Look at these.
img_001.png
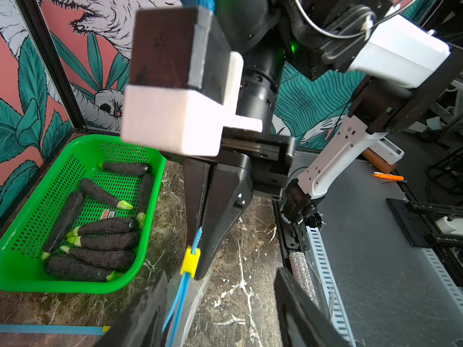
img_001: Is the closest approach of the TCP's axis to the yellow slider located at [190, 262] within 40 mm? Yes.
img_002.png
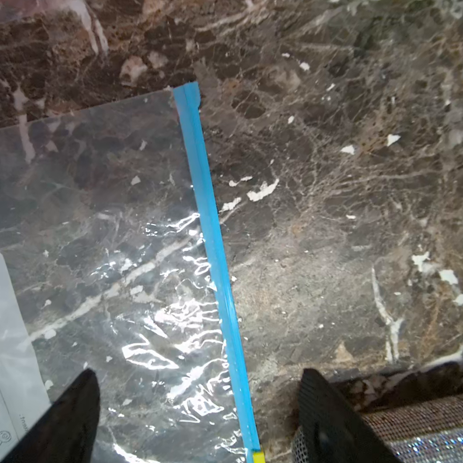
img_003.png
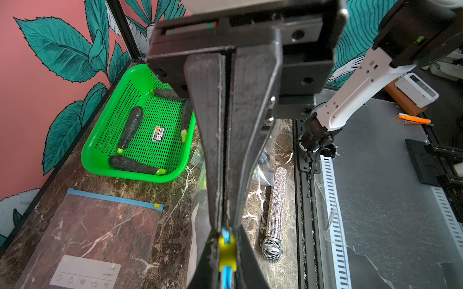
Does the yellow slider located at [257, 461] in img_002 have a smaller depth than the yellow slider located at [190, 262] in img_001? No.
